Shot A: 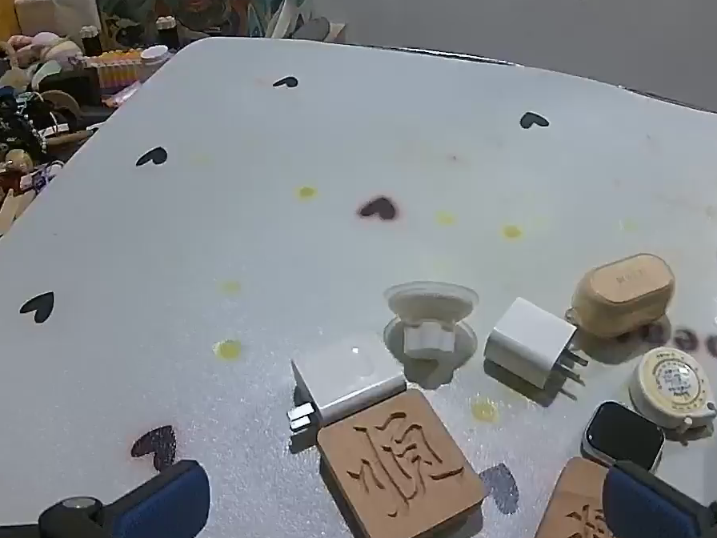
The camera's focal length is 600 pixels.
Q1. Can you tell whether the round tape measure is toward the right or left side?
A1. right

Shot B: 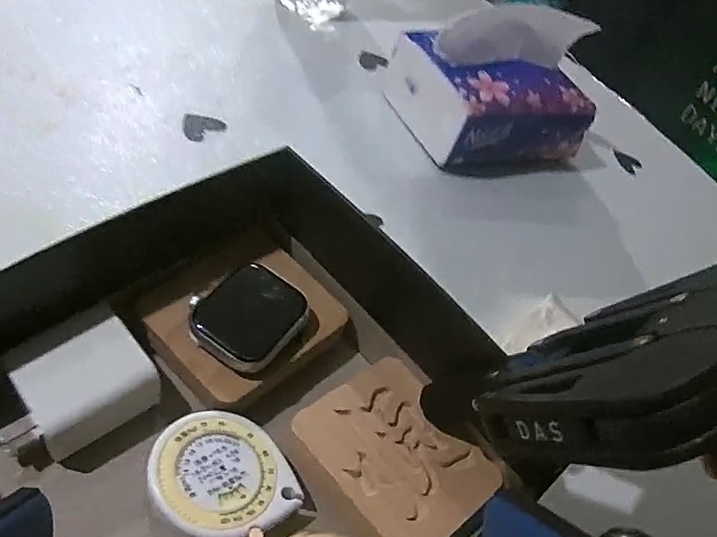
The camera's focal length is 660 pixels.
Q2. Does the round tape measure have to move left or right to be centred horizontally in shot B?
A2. right

